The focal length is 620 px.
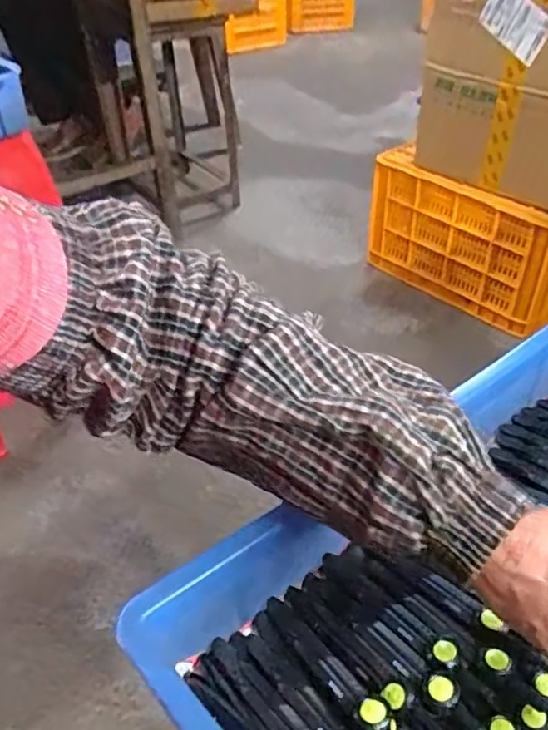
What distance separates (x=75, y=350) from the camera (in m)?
0.289

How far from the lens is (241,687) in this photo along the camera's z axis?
0.324m

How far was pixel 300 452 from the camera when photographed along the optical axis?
0.285 metres

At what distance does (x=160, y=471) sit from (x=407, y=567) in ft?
2.581

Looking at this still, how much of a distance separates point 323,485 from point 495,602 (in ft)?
0.301

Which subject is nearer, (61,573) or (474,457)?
(474,457)

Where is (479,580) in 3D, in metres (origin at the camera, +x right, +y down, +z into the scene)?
(0.087, 0.091, 0.246)

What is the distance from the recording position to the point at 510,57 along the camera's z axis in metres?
1.211

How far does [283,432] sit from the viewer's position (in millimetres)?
287

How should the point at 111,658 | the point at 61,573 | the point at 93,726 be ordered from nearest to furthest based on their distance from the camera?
the point at 93,726
the point at 111,658
the point at 61,573

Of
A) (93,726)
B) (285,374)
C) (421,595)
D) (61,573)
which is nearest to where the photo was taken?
(285,374)

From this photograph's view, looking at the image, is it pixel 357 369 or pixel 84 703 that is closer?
pixel 357 369

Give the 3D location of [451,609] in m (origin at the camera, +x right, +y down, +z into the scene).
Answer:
(0.106, 0.146, 0.346)

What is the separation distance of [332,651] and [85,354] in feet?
0.674

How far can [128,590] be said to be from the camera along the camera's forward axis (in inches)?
36.34

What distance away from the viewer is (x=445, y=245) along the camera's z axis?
145.8 cm

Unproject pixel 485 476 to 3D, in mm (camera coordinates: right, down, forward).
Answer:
(91, 48, 258)

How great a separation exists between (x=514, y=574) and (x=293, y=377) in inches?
5.05

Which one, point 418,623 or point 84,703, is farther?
point 84,703

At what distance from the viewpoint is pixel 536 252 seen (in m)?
1.288

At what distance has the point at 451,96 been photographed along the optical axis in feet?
4.427

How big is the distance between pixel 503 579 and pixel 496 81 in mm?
1218

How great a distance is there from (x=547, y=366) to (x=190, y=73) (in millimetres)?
2481
